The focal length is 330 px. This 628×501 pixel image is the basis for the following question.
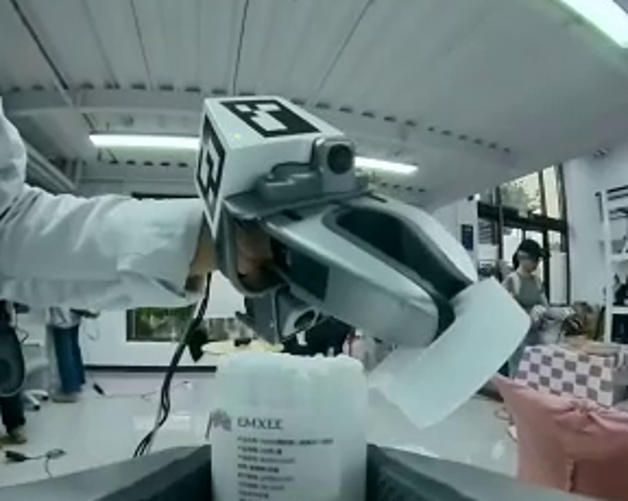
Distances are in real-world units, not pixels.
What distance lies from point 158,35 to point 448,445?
4.169 meters

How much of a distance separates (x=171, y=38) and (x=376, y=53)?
65.01 inches

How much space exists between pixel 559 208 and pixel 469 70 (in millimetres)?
5570

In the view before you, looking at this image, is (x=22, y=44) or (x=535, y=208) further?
(x=535, y=208)

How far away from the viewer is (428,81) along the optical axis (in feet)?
9.577

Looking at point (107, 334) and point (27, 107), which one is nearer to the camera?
point (27, 107)

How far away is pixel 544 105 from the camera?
2.998 metres

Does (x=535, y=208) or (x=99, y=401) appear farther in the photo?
(x=535, y=208)

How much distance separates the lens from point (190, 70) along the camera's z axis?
2761 mm

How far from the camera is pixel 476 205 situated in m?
6.084

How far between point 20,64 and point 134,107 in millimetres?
1165

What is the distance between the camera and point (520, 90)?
2.832 m

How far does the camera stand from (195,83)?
2.956 metres

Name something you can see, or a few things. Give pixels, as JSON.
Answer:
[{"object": "container", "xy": [286, 430]}, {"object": "printed label", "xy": [271, 491]}, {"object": "lid", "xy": [463, 356]}]

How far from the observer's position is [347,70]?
2835 millimetres

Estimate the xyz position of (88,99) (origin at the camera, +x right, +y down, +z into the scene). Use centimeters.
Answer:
(-221.8, -158.3, 280.8)

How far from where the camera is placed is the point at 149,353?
4.753m

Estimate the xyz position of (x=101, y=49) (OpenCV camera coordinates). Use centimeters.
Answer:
(-172.9, -174.3, 228.7)
